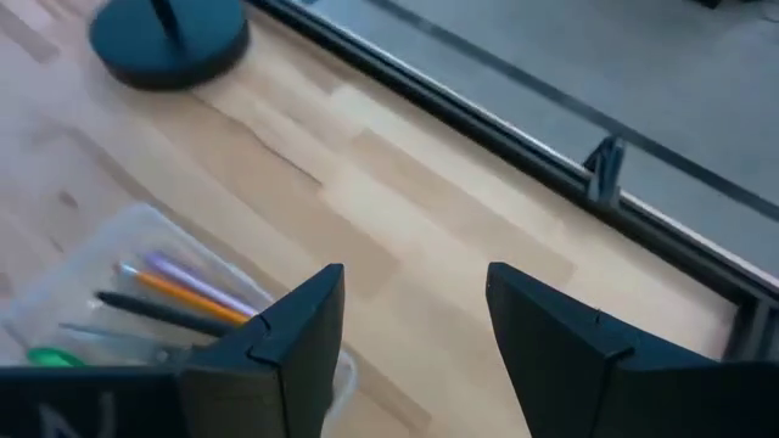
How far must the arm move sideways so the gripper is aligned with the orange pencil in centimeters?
Left by 19.1cm.
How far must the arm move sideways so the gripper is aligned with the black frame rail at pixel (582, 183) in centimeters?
Right by 15.9cm.
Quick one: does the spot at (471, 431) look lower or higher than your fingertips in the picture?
Lower.
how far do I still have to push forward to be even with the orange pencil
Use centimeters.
Approximately 16.5cm.
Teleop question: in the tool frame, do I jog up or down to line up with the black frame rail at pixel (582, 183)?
Down.
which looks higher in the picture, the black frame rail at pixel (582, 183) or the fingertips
The black frame rail at pixel (582, 183).
